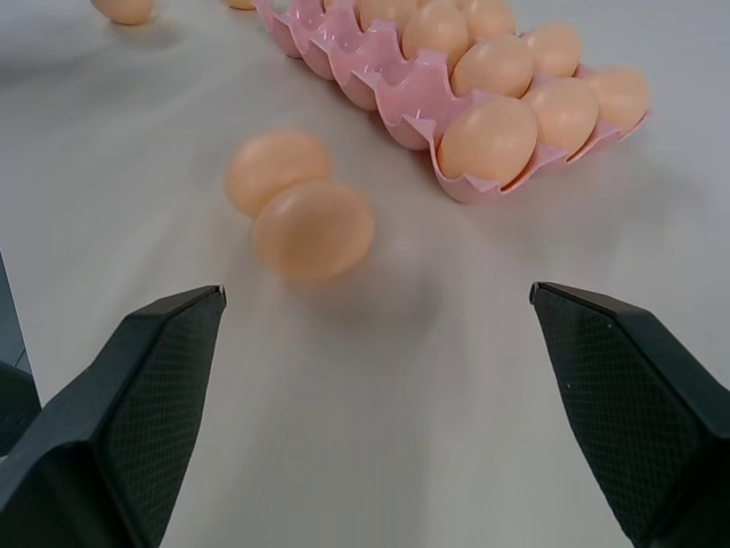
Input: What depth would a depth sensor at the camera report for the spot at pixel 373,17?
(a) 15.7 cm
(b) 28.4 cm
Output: (b)
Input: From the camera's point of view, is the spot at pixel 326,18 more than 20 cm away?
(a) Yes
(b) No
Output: (a)
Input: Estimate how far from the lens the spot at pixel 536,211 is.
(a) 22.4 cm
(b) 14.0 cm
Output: (a)
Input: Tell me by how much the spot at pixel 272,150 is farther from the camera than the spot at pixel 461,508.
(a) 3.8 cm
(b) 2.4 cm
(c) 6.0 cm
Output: (c)
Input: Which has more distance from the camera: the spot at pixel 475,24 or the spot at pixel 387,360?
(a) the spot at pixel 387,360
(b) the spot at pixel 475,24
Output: (b)
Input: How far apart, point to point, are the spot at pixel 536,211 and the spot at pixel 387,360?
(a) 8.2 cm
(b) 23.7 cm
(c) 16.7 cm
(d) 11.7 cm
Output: (d)
